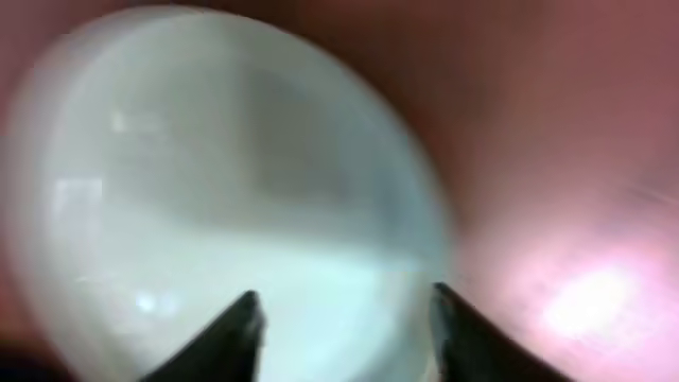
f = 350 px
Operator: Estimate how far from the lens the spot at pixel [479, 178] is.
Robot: 11.4 centimeters
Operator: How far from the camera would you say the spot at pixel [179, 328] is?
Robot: 17.5 centimeters
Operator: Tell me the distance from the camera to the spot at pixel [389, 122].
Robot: 12.0 centimeters
